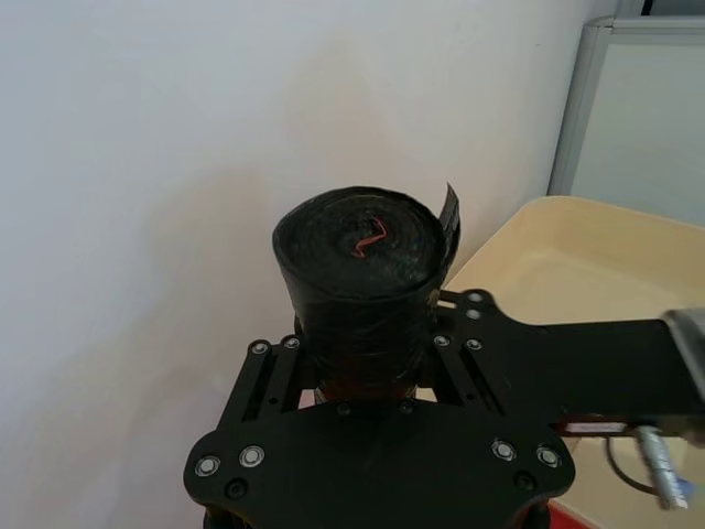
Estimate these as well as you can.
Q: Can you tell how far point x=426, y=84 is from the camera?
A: 321 mm
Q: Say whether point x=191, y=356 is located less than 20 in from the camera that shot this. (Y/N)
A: Y
